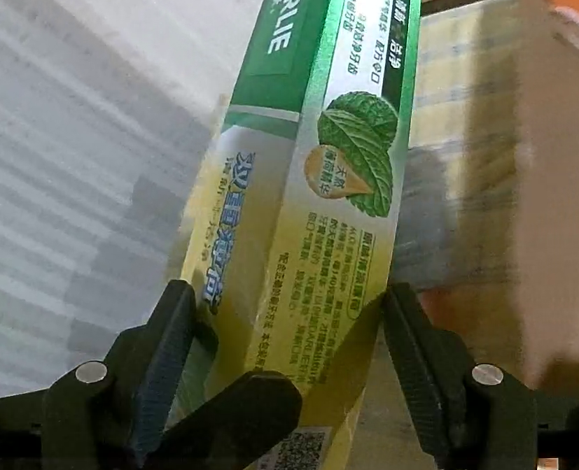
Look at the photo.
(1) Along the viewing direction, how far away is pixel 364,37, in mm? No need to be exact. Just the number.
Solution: 121
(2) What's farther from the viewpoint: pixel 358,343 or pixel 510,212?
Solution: pixel 510,212
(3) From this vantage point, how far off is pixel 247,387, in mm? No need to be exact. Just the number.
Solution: 93
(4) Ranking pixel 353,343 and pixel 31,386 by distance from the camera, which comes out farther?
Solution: pixel 31,386
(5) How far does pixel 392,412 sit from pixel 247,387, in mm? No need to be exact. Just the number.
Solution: 171
